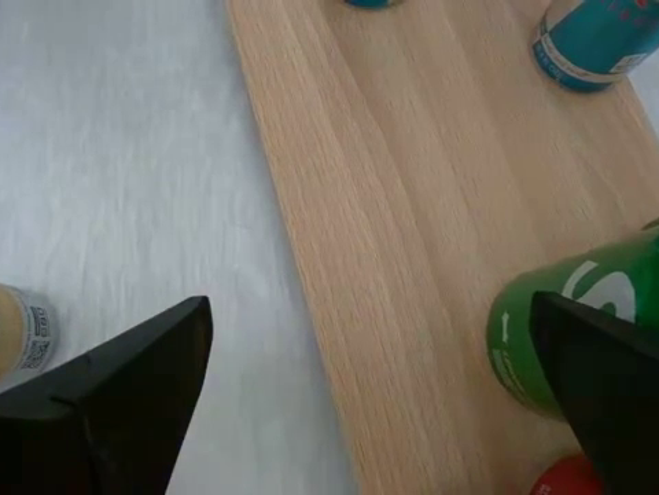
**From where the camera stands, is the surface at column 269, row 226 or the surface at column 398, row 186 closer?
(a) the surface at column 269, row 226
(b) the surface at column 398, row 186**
(b) the surface at column 398, row 186

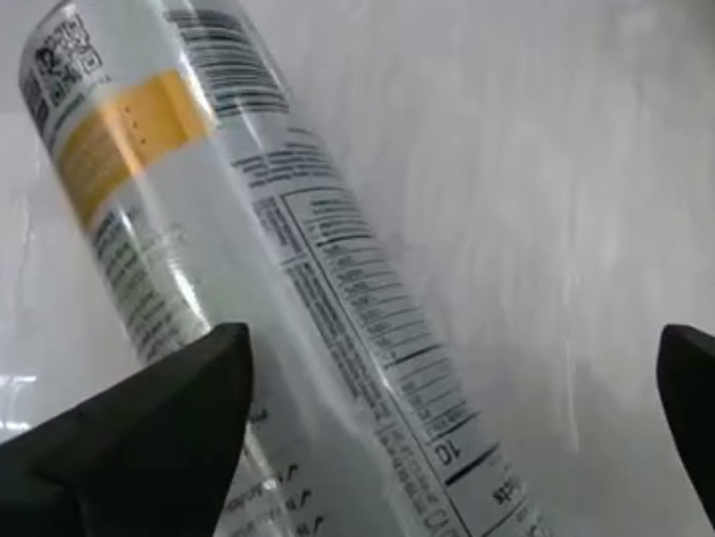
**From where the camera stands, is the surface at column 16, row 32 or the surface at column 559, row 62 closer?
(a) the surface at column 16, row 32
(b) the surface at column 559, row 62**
(b) the surface at column 559, row 62

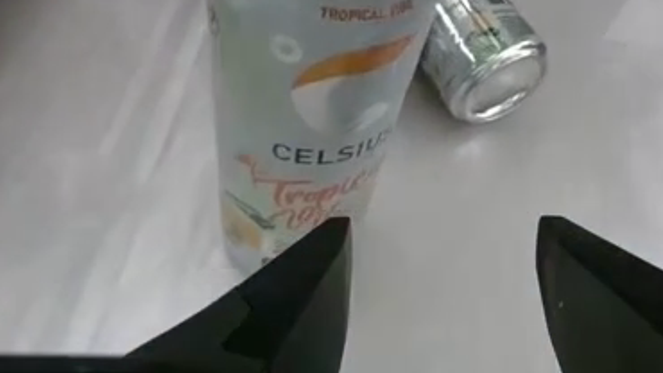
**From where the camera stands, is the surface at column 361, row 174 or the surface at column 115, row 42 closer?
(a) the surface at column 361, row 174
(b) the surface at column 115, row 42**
(a) the surface at column 361, row 174

